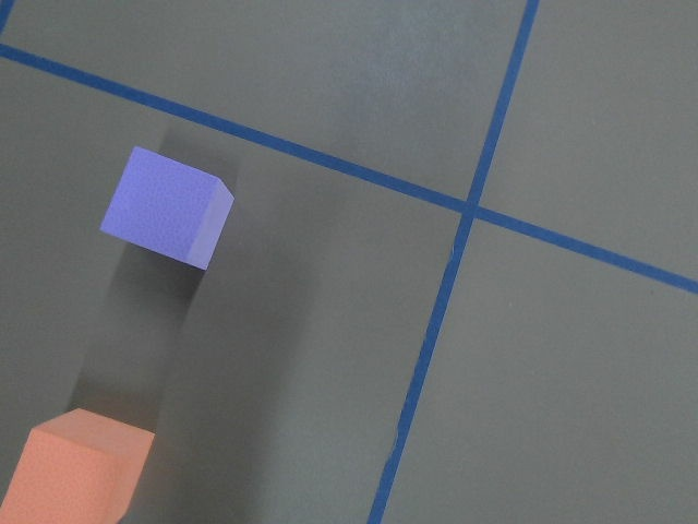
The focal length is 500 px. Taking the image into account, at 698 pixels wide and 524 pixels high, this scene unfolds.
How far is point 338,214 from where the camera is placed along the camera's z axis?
0.403 metres

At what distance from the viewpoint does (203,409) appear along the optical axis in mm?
383

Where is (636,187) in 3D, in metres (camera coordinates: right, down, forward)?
(0.241, -0.061, 0.421)

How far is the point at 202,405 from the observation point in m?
0.384

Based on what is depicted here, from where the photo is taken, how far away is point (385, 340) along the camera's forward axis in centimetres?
39.7

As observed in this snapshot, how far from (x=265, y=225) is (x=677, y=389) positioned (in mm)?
359

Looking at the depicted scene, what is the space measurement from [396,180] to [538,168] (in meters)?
0.119

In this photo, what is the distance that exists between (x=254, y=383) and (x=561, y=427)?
24.5 cm

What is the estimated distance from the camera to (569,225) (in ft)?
1.360

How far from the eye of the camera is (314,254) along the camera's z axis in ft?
1.310

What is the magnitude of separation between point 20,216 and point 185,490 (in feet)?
0.804

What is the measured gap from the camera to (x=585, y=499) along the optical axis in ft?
1.299

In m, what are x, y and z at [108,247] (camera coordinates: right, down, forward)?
(-0.186, -0.010, 0.390)

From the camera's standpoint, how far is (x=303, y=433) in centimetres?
38.7

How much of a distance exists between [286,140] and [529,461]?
32.0 centimetres

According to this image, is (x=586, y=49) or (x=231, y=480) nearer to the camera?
(x=231, y=480)

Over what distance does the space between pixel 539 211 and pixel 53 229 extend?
0.386 meters

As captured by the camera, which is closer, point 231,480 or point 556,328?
point 231,480

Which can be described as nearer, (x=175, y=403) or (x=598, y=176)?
(x=175, y=403)

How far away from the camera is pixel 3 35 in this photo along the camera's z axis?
1.307 feet

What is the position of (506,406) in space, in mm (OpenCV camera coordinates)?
(125, 116, 398)
